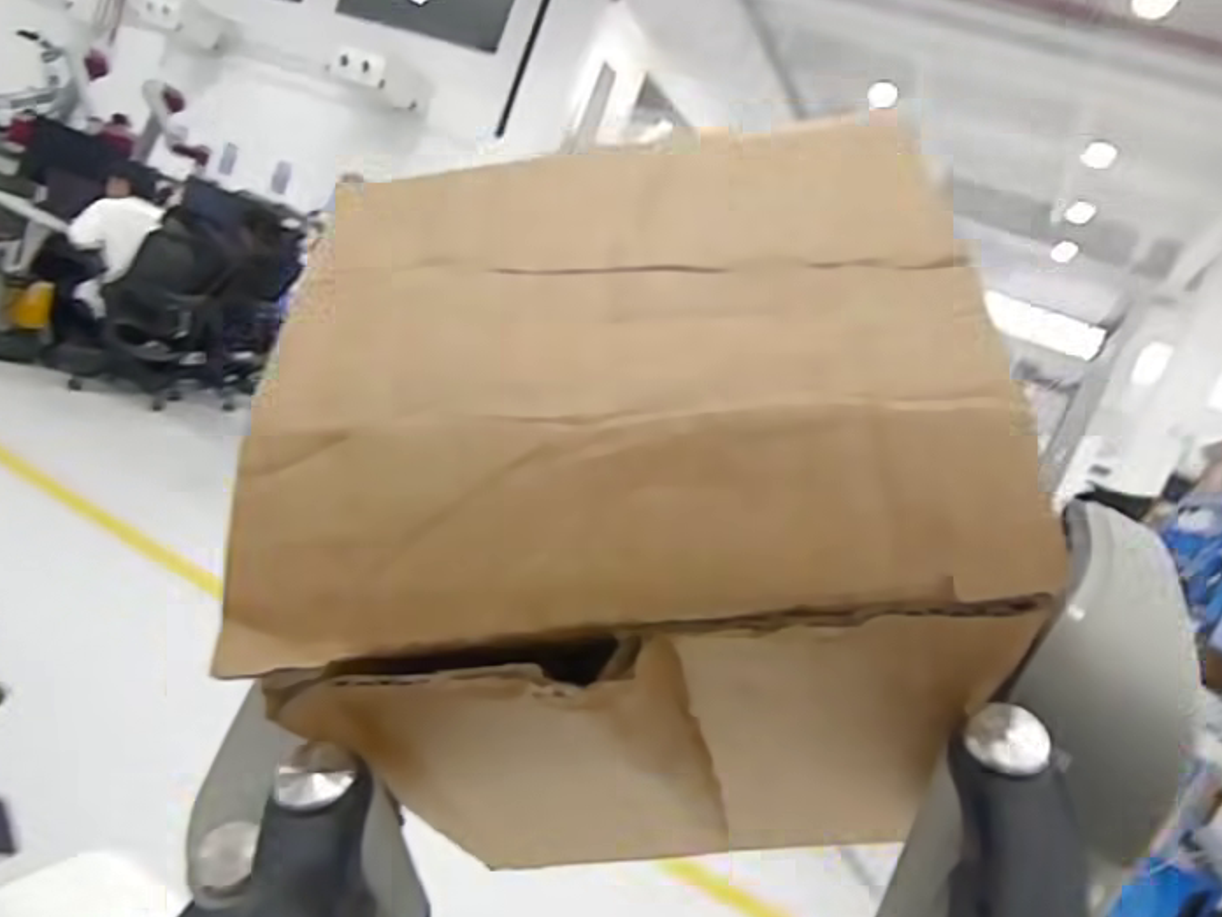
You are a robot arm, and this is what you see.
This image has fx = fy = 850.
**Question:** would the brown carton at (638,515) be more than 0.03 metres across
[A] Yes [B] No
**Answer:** A

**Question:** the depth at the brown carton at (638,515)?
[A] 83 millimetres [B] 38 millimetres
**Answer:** A

